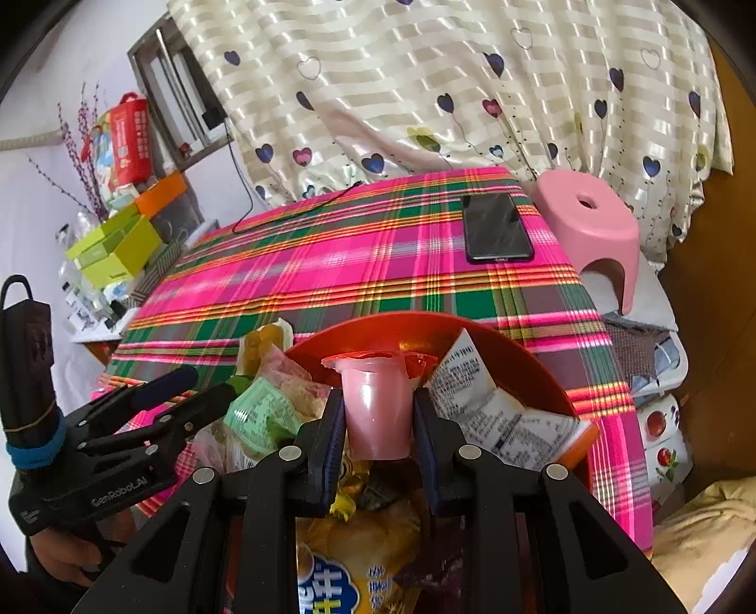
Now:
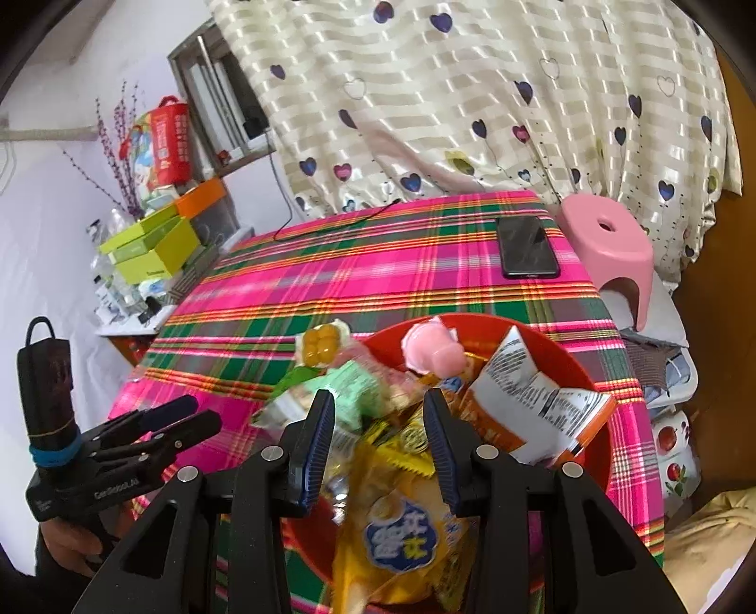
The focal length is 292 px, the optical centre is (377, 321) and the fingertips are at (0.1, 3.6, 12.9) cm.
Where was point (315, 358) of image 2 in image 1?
[256, 363]
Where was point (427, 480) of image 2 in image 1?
[346, 526]
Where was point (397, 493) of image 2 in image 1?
[306, 547]
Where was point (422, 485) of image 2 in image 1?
[340, 534]
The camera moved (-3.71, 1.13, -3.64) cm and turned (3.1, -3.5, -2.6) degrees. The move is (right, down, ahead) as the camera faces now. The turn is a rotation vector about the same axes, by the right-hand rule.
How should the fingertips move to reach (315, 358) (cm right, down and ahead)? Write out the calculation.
In image 1: (256, 363)
Lens distortion: too large to triangulate
Depth by eye ≈ 29.8 cm
Right of the camera = (x − centre x) × depth ÷ focal length = (315 − 377) × 29.8 ÷ 292 = -6.3 cm
Down from the camera = (y − centre y) × depth ÷ focal length = (358 − 321) × 29.8 ÷ 292 = 3.8 cm
Offset = (right, down, depth) − fingertips = (-6.3, 3.8, 29.8) − (0.1, 3.6, 12.9) = (-6.4, 0.2, 16.9) cm
Between the fingers? no
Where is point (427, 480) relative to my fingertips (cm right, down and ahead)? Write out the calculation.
In image 1: (346, 526)
Lens distortion: too large to triangulate
Depth by eye ≈ 13.5 cm
Right of the camera ≈ 2.6 cm
Down from the camera ≈ 8.3 cm
Offset = (right, down, depth) − fingertips = (2.6, 8.3, 13.5) − (0.1, 3.6, 12.9) = (2.5, 4.7, 0.6) cm
Between the fingers? no
